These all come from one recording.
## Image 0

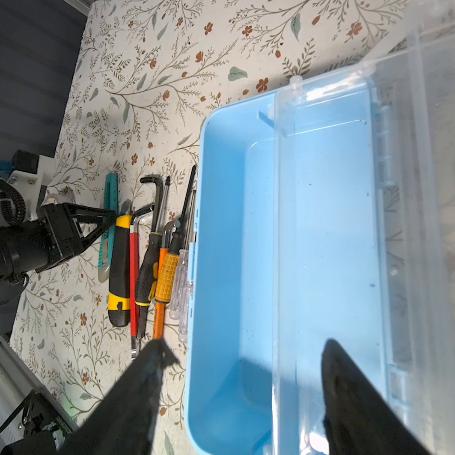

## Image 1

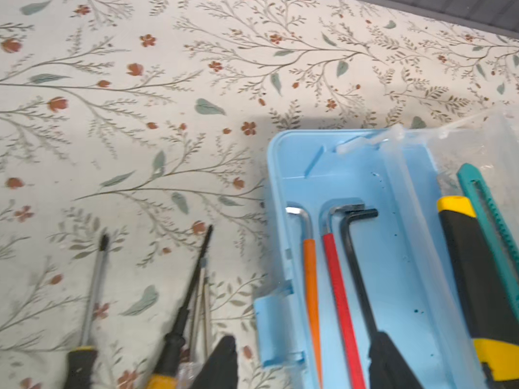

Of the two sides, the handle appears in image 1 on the right.
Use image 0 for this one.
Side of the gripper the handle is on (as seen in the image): left
